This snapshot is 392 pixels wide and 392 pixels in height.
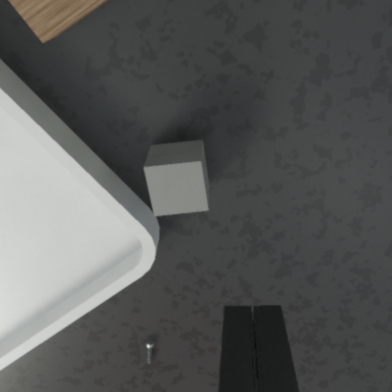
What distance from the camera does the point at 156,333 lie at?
334 millimetres

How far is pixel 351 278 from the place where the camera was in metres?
0.304

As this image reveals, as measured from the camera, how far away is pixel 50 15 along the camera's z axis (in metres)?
0.212

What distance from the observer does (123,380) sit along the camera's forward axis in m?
0.359

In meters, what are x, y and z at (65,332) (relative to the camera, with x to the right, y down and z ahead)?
(-0.093, 0.099, 0.336)

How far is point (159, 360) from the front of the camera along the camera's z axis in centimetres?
34.8

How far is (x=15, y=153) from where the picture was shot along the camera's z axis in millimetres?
265

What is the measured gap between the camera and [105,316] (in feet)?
1.075

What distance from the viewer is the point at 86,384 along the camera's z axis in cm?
36.2

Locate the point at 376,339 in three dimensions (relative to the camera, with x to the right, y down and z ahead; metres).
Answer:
(0.140, 0.111, 0.332)

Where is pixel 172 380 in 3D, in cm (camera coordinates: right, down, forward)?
(-1.7, 14.6, 35.8)

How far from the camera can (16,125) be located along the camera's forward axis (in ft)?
0.843
